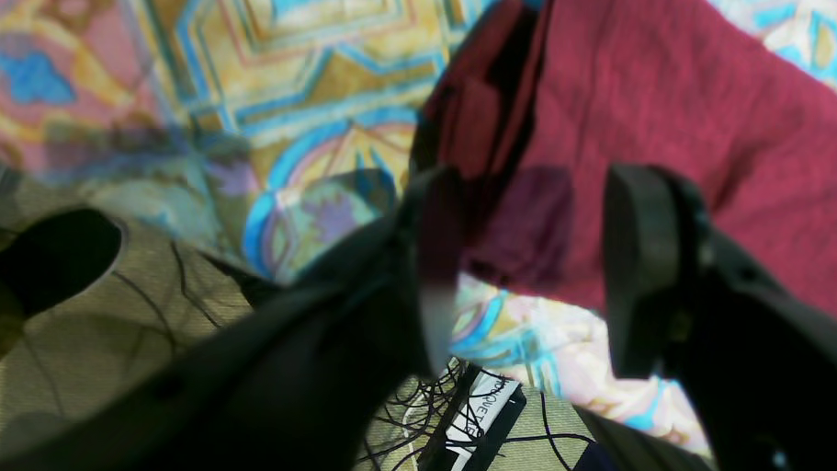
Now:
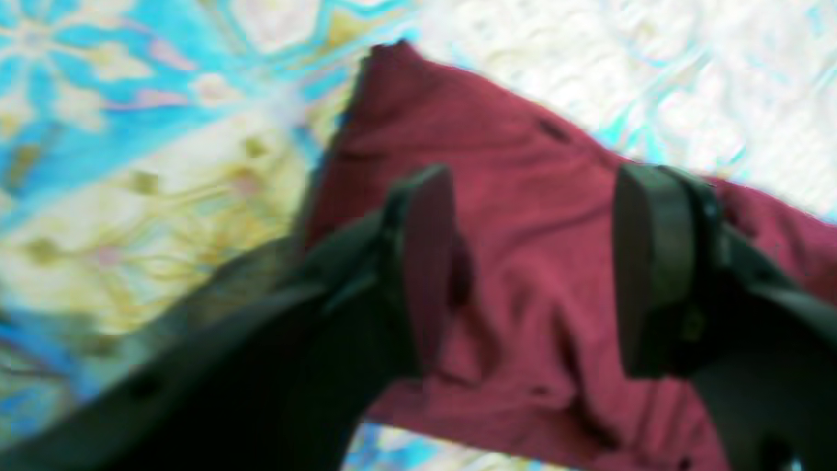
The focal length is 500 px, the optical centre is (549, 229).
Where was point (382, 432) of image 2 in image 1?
hidden
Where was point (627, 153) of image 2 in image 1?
out of view
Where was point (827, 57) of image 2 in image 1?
out of view
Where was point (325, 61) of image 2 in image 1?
out of view
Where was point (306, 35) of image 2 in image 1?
out of view
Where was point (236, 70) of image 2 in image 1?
out of view
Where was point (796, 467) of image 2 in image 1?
on the gripper
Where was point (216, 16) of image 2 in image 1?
out of view
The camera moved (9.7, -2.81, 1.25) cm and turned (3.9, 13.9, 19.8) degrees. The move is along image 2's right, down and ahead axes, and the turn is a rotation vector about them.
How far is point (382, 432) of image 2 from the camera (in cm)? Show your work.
In image 1: hidden, so can't triangulate
Depth by eye ≈ 20.4 cm
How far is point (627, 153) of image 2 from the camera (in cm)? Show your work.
In image 1: out of view, so can't triangulate
Depth by eye ≈ 28.7 cm
